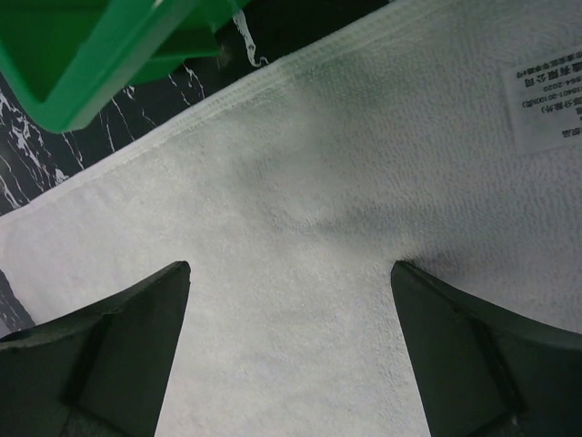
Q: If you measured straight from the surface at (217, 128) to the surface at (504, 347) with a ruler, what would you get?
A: 14.7 cm.
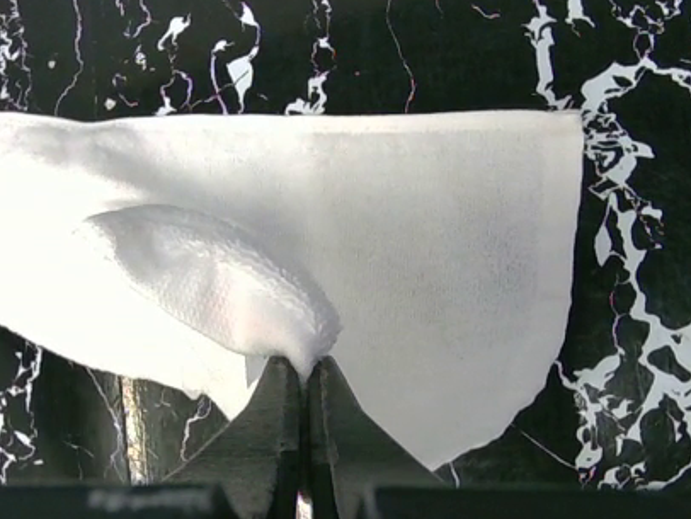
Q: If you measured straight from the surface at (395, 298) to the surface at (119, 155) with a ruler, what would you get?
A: 16.1 cm.
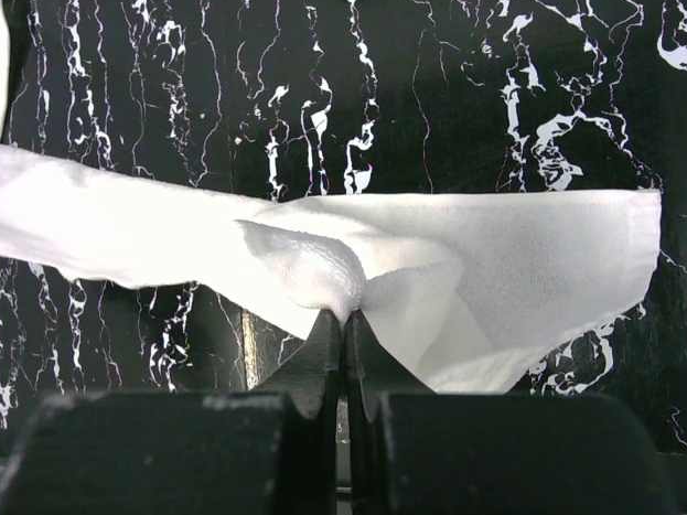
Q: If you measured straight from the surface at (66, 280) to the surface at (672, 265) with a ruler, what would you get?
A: 53.2 cm.
